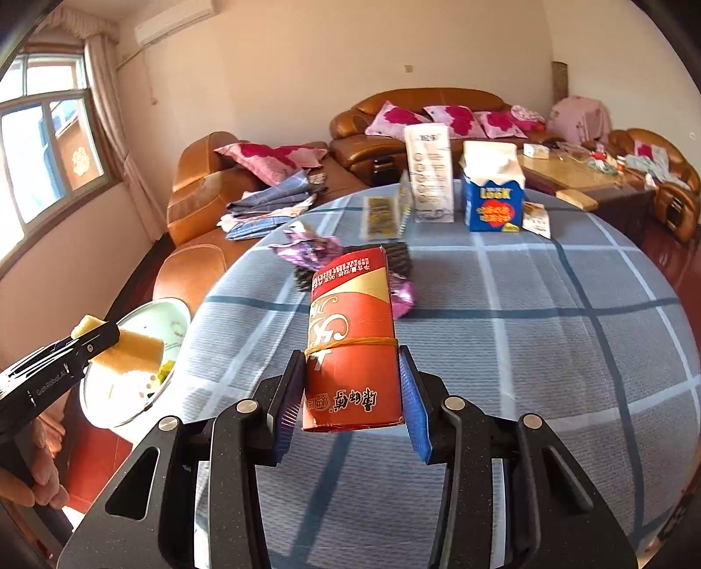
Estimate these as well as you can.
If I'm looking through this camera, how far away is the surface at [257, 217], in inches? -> 37.0
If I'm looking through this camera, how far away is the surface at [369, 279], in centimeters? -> 13.3
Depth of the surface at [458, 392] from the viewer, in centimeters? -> 16.2
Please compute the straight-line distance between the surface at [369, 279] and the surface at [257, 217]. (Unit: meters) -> 0.914
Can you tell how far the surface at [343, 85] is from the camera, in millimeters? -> 2058
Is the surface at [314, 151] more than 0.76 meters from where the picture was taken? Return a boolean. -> true
